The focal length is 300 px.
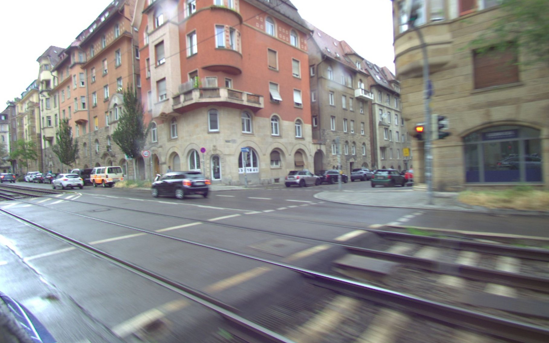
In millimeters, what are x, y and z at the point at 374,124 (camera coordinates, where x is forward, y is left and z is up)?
(52102, -17059, 7879)

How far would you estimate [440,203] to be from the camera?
36.5 feet

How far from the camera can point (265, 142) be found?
2976 centimetres

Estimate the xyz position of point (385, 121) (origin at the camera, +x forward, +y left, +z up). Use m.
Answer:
(55.45, -20.22, 8.83)

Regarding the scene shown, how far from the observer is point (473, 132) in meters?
13.7

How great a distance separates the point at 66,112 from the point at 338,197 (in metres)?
52.6

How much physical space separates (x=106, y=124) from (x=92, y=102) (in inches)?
215

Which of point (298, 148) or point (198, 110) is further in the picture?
point (298, 148)

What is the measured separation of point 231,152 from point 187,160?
446 centimetres

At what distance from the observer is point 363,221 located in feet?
26.6

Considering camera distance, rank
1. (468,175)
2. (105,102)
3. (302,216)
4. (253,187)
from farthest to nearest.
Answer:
(105,102), (253,187), (468,175), (302,216)

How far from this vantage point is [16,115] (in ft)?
246

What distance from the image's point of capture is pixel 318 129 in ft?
129

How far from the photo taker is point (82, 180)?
88.5ft

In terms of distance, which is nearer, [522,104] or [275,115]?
[522,104]

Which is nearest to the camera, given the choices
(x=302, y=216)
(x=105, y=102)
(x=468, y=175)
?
(x=302, y=216)

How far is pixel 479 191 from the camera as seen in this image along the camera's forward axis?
11.0 meters

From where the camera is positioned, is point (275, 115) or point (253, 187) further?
point (275, 115)

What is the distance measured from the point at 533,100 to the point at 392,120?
1905 inches

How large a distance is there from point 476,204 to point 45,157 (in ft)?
235

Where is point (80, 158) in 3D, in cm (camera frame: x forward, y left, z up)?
(4538, 2979, 198)

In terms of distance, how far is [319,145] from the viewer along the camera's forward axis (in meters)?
37.6

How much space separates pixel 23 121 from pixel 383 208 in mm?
88139
